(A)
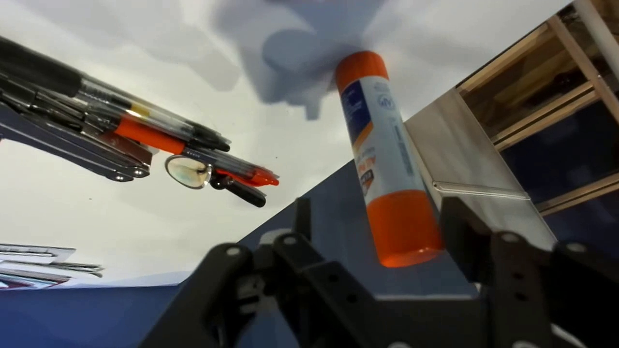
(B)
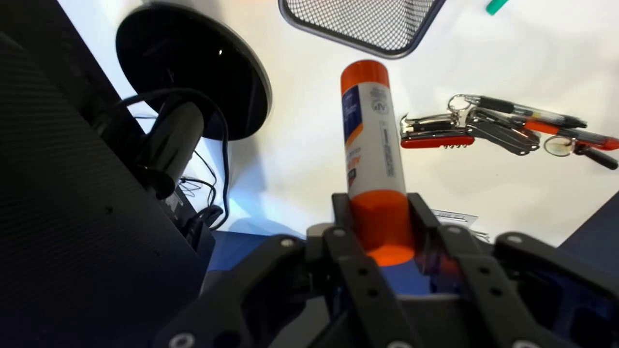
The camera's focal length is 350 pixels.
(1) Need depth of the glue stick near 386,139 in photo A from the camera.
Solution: About 151 millimeters.
